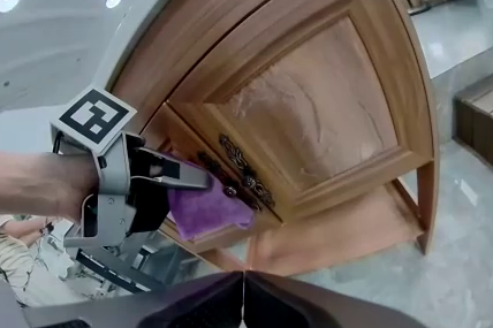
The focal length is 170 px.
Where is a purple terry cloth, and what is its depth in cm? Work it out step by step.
Pixel: (199, 212)
Edge pixels: (172, 213), (240, 200)
Size in the image = √((240 - 172)² + (213 - 200)²) = 69 px
Actual size ≈ 9.7 cm
Depth = focal length · actual size / size in the image = 170 · 9.7 / 69 = 23.9 cm
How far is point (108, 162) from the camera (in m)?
0.13
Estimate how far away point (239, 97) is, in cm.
19.6
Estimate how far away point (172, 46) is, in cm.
15.9
